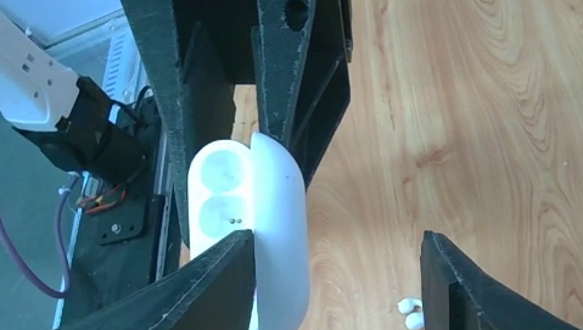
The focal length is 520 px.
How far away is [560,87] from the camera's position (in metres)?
0.45

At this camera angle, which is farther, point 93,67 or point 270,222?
point 93,67

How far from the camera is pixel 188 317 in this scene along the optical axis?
0.09 metres

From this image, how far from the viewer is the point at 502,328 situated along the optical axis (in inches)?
2.89

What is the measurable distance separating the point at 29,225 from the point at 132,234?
0.20 m

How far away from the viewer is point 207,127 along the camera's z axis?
192 millimetres

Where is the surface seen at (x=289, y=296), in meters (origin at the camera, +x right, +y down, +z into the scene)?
(0.000, 0.036, 0.145)

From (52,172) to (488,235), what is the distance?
59.0 centimetres

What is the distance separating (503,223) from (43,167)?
62.5 cm

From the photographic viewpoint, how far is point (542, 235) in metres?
0.40

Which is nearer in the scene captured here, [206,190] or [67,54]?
[206,190]

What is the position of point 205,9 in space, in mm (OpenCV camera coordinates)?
(-30, -55, 193)

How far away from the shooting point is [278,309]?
144mm

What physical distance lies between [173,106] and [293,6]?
0.05m

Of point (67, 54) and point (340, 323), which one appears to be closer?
point (340, 323)

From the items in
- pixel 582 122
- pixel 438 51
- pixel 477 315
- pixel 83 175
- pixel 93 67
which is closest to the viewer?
pixel 477 315

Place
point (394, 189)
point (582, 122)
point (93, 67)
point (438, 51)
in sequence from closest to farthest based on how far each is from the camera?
point (582, 122)
point (394, 189)
point (438, 51)
point (93, 67)

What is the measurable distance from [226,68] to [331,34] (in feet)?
0.16

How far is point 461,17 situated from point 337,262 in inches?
11.39

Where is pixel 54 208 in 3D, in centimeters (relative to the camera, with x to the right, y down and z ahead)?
(-30.4, 5.8, 71.3)

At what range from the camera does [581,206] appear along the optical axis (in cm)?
39.6

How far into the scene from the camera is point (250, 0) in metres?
0.19

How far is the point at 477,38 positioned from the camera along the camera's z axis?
0.52 metres
